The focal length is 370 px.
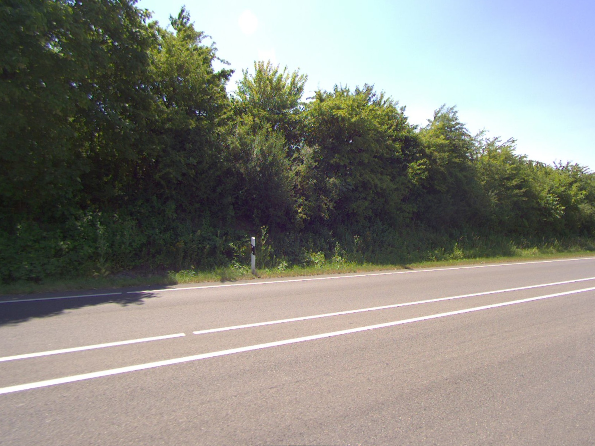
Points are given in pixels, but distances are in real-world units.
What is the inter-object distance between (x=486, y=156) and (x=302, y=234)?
1974cm

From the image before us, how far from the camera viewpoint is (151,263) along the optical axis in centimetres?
1160

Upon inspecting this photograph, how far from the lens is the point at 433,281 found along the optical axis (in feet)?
31.9

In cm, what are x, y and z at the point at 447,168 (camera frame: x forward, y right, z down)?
(2175, 894, -315)

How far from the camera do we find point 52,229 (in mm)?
10539

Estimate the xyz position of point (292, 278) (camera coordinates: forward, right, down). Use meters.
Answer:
(9.66, -0.14, 1.42)

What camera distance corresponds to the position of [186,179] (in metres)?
13.5

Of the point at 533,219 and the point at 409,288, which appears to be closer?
the point at 409,288

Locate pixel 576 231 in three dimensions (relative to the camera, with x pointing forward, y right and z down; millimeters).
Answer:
(33695, 25932, 788)

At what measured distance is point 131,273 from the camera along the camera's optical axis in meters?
11.0

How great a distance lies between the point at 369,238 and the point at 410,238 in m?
2.92

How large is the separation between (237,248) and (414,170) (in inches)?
446

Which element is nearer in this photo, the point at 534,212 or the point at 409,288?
the point at 409,288

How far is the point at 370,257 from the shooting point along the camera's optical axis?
14.9m

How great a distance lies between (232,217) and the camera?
1452 centimetres

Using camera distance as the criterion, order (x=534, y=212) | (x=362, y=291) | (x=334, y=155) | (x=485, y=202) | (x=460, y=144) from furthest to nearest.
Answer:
(x=534, y=212)
(x=485, y=202)
(x=460, y=144)
(x=334, y=155)
(x=362, y=291)

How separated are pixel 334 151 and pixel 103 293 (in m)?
12.7

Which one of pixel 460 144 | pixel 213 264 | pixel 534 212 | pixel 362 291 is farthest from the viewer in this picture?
pixel 534 212

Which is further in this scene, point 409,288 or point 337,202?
point 337,202

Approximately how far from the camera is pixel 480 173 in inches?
1047

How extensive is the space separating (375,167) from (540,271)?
885cm

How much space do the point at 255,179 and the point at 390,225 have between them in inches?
318

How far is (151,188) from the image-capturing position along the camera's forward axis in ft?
44.0
